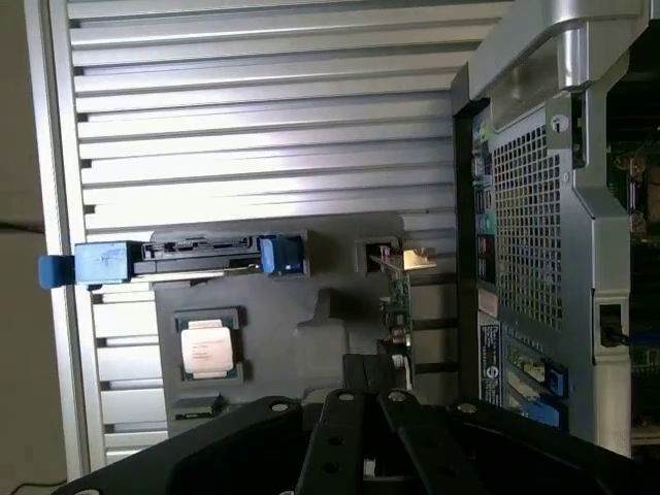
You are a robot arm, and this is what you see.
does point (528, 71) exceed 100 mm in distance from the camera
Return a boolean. True
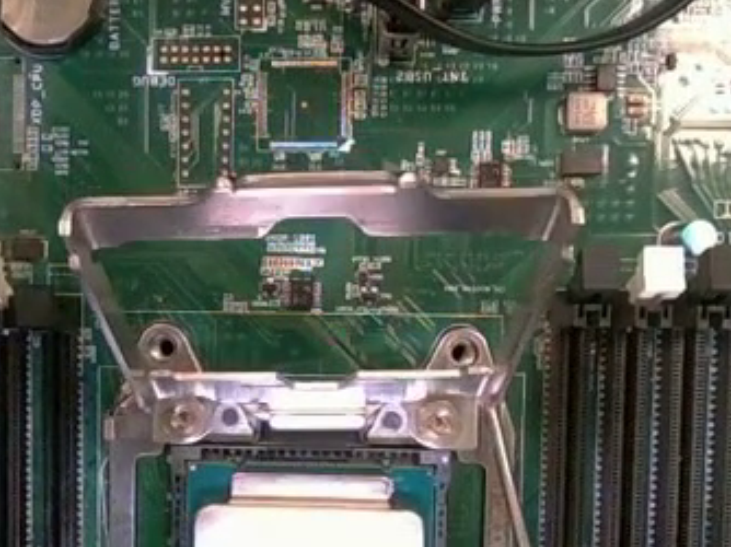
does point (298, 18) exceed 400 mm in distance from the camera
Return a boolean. False
